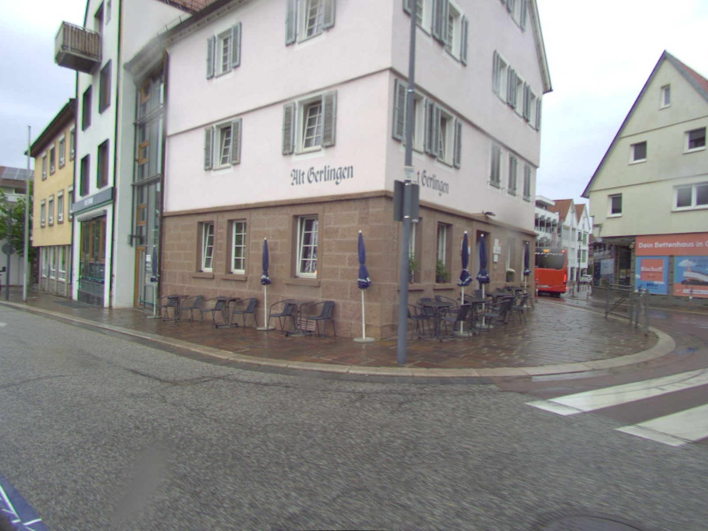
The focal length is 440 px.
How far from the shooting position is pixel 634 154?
22.7 meters

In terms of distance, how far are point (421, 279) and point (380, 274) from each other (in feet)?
5.16

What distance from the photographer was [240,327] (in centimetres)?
1133

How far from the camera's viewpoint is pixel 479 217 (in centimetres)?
1227

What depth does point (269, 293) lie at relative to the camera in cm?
1078

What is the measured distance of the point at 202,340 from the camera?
12.5 m

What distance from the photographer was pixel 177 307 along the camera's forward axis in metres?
13.4

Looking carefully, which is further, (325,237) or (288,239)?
(288,239)

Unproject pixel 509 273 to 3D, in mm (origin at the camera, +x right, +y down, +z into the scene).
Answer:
(5215, 248, 14861)

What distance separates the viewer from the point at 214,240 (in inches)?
485

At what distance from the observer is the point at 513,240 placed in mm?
15112

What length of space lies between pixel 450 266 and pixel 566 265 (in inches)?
726

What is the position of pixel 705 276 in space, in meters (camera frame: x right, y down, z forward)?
(15.41, 0.48, 19.67)

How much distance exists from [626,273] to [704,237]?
5971mm

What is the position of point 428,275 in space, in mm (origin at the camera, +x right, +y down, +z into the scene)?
(1704, 235, 10200)

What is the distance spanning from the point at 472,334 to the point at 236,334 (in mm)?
6021

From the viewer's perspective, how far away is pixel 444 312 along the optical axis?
9.12 meters

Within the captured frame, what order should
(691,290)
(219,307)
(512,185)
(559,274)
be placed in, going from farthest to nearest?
1. (559,274)
2. (691,290)
3. (512,185)
4. (219,307)

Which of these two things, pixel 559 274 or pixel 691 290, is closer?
pixel 691 290

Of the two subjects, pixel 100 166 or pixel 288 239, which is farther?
pixel 100 166

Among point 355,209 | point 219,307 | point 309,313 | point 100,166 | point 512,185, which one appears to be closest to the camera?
point 355,209

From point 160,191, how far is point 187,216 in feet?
9.65

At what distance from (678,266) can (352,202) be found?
18834 mm
